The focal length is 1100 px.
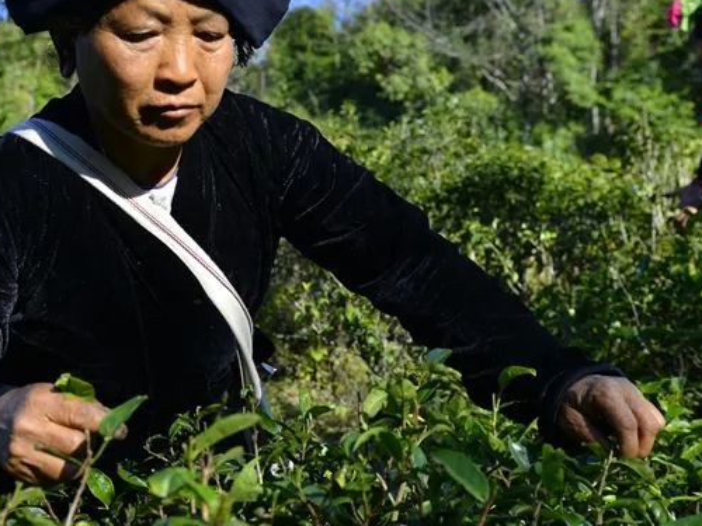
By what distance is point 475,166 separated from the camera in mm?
5876

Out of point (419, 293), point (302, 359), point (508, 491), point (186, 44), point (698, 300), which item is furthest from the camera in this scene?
point (302, 359)

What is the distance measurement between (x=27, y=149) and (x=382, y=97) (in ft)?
78.9

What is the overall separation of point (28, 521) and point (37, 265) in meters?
0.82

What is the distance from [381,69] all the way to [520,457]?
2506cm

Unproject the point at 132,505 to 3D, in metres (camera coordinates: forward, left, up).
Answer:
(1.35, 0.27, -0.30)

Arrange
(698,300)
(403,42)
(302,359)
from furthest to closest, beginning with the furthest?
(403,42)
(302,359)
(698,300)

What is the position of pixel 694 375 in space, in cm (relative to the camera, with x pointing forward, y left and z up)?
(355, -109, -36)

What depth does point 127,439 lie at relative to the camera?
6.65 feet

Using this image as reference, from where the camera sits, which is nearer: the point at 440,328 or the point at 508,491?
the point at 508,491

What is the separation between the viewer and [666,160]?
24.6 feet

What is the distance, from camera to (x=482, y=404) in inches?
79.7

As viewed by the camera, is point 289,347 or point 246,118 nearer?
point 246,118

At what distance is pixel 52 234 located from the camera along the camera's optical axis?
6.24 ft

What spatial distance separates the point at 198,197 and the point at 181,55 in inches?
13.7

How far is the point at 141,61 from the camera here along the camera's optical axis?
1.77 m

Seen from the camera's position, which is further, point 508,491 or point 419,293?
point 419,293

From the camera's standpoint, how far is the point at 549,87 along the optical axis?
23637mm

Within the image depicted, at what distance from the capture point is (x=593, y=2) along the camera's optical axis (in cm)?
2513

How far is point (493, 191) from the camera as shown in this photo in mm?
5582

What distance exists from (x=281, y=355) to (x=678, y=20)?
277 cm

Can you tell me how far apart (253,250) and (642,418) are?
845 millimetres

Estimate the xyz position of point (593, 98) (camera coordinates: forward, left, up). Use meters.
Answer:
(20.96, -4.59, 3.12)
